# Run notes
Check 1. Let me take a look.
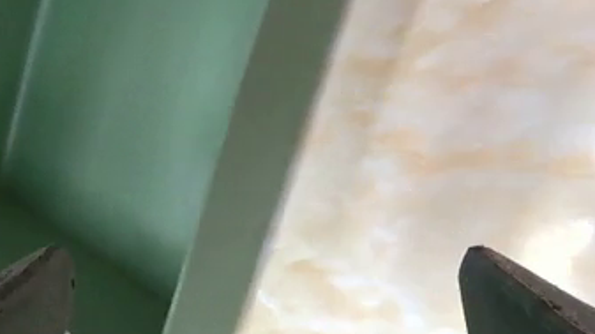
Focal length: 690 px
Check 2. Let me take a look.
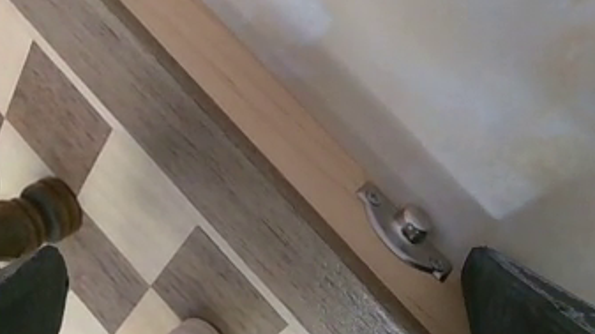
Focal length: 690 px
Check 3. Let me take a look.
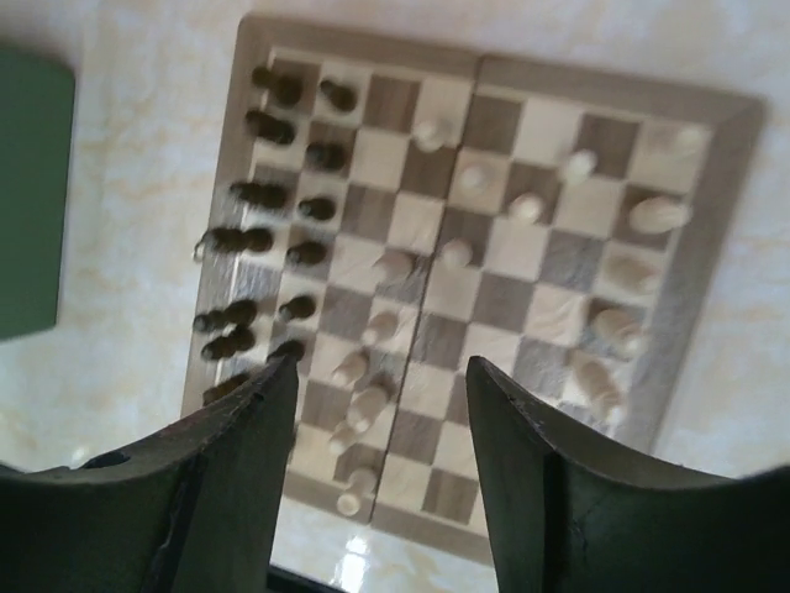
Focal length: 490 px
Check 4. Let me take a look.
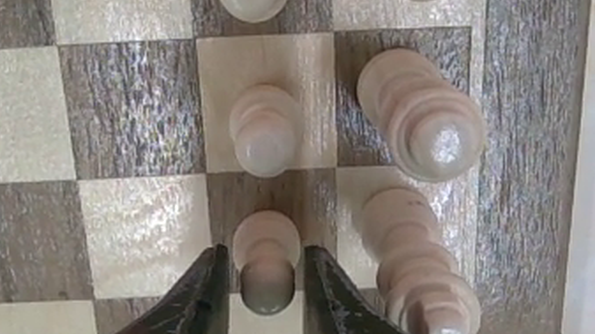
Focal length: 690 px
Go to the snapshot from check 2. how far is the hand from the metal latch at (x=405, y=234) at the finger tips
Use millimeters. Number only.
30

